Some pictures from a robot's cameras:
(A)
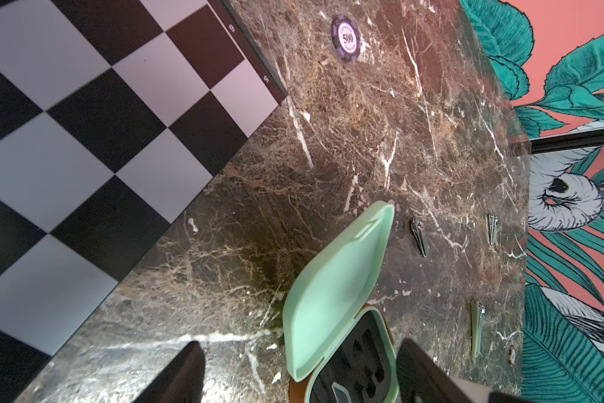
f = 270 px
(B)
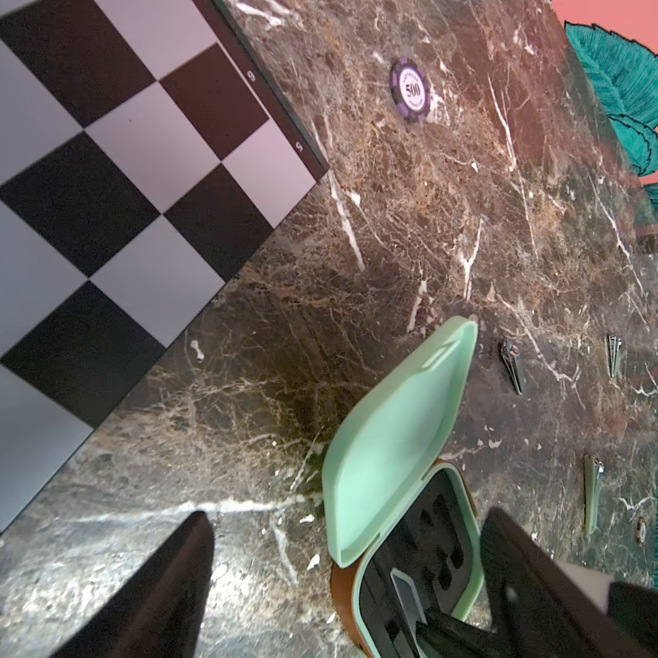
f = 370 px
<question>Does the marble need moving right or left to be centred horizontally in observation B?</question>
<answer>left</answer>
